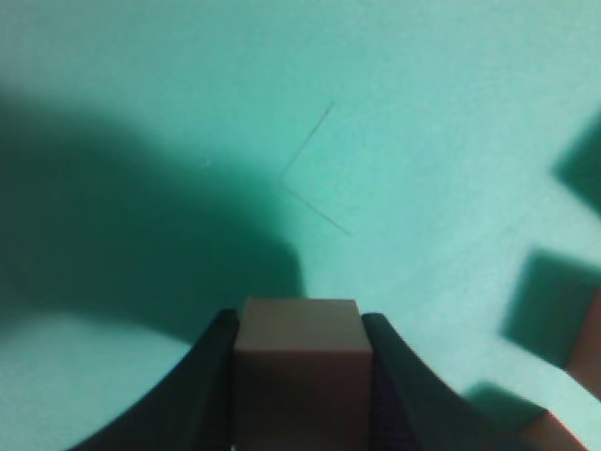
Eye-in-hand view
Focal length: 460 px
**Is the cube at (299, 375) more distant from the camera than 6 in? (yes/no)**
No

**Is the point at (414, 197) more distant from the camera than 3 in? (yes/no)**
Yes

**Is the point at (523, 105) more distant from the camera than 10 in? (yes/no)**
No

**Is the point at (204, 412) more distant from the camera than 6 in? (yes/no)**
No

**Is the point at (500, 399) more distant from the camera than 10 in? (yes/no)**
No

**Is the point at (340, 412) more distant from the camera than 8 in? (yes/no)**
No

